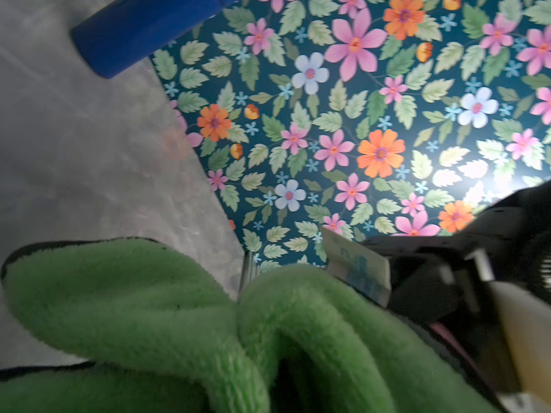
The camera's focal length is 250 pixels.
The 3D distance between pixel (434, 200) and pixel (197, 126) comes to 65 cm.
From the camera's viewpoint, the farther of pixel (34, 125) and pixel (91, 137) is pixel (91, 137).
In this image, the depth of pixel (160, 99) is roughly 50 cm.
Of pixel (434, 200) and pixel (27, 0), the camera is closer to pixel (27, 0).
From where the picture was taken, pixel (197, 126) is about 62 cm away.
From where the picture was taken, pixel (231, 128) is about 63 cm away.
